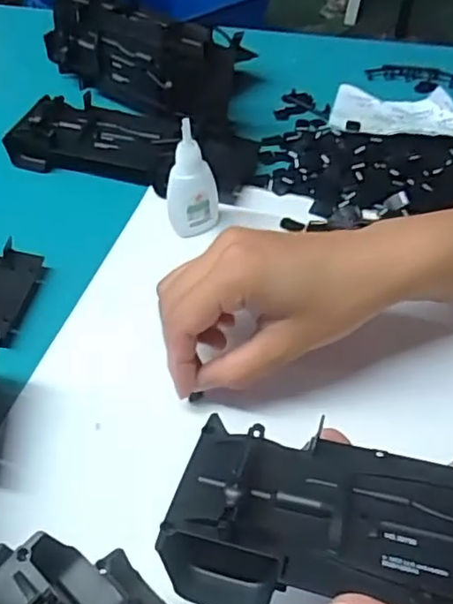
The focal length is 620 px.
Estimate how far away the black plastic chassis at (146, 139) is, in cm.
47.8
